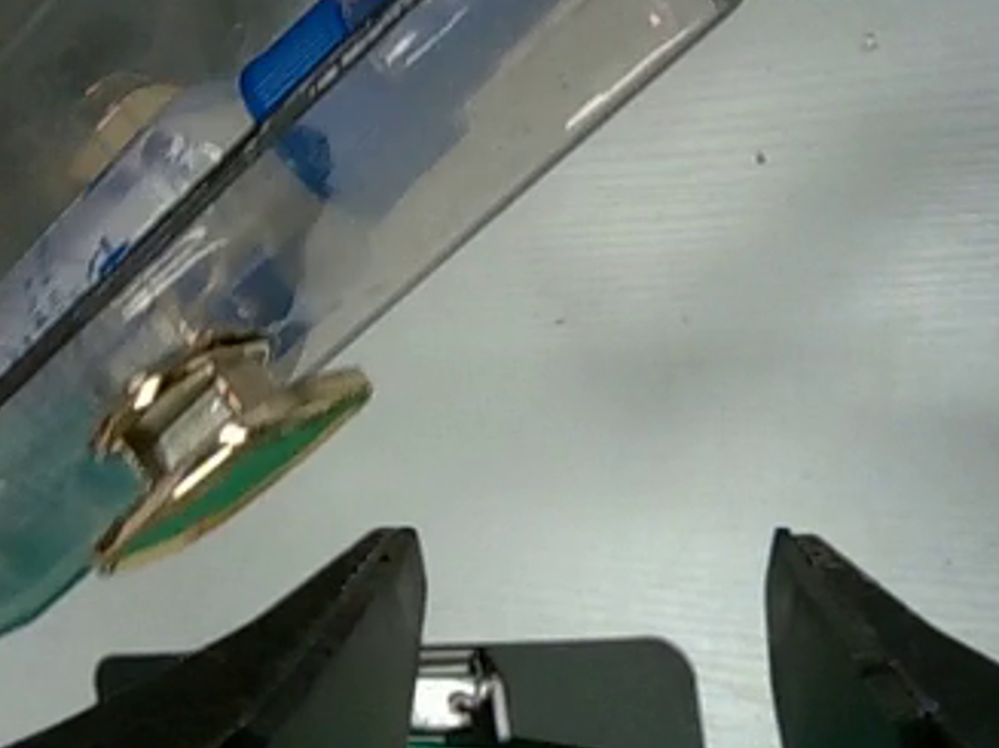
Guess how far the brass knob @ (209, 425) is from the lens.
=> 14.4 cm.
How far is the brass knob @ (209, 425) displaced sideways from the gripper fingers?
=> Left: 4.5 cm.
